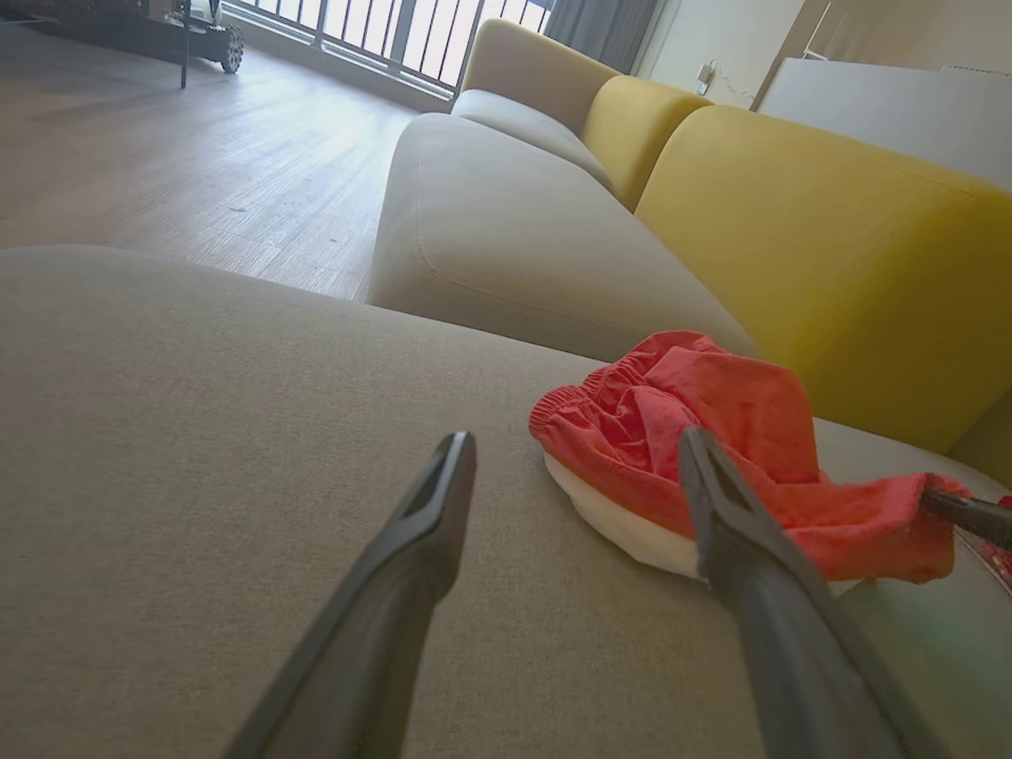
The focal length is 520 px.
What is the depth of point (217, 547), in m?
0.19
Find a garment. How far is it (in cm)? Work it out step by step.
Location: (608, 423)
Edge pixels: (568, 385), (952, 541)
Apparent span = sqrt((952 - 568)^2 + (541 - 385)^2) = 414 px
Actual span: about 22.5 cm
Distance from the camera = focal length * actual span / apparent span = 520 * 22.5 / 414 = 28.3 cm
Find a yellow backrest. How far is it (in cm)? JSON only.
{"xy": [894, 275], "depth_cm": 67.7}
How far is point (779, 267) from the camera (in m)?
0.86
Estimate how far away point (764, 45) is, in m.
1.66
